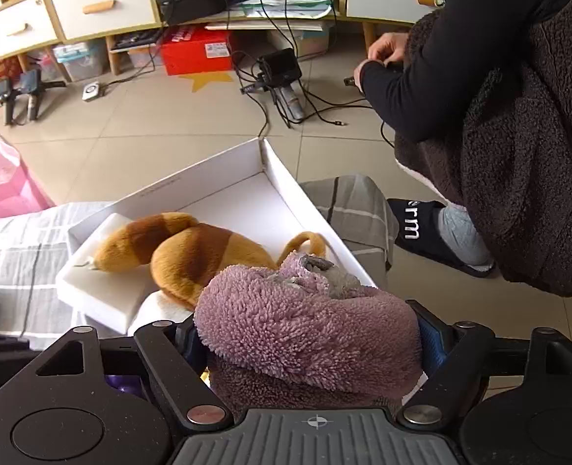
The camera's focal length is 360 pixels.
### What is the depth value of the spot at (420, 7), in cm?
73.8

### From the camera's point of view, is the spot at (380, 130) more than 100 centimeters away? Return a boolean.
false

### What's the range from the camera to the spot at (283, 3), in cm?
78.9

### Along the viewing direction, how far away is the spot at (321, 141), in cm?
81.3

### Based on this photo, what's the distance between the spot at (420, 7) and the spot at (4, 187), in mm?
932

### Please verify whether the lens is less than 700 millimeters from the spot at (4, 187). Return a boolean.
true

